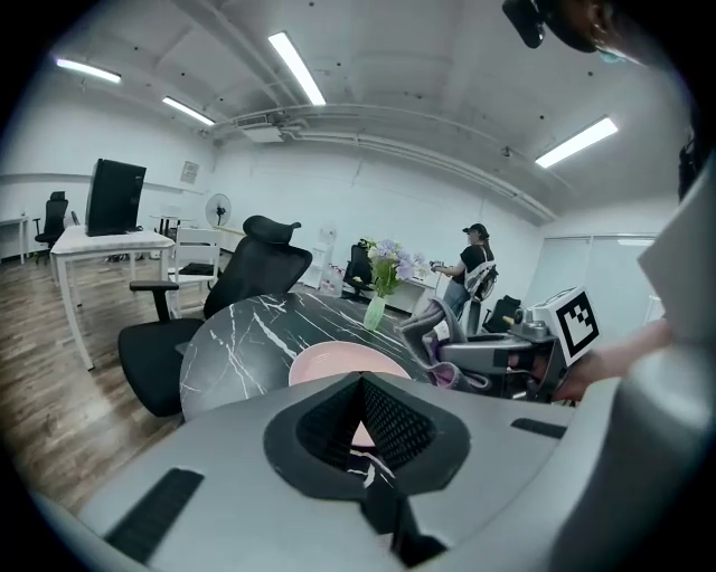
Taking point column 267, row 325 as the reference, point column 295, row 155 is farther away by 8.1 ft.
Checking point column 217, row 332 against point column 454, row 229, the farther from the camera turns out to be point column 454, row 229.
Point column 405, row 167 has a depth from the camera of 8.7 ft.
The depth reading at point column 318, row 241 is 10.0 ft.
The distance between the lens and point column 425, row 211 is 8.9 ft.
